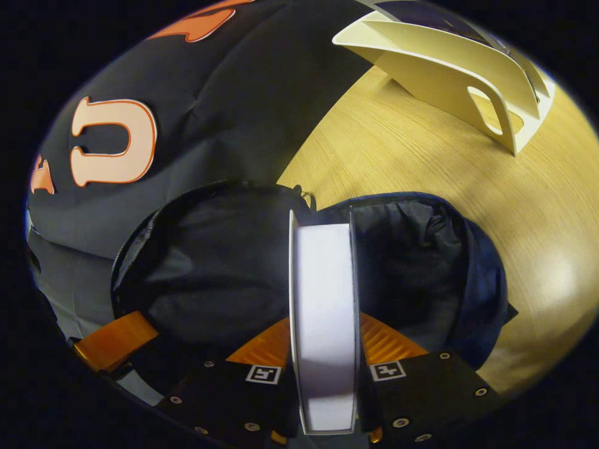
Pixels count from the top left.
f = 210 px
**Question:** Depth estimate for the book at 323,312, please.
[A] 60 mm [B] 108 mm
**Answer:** [B]

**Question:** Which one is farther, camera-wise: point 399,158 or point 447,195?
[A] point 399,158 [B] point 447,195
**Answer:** [A]

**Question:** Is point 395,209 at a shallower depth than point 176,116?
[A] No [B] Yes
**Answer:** [B]

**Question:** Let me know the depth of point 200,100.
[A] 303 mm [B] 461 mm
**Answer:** [A]

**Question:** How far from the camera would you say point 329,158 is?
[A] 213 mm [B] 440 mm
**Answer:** [B]

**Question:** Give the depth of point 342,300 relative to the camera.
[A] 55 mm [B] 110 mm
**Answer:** [B]

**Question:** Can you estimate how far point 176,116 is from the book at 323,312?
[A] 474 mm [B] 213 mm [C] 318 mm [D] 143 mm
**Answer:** [A]

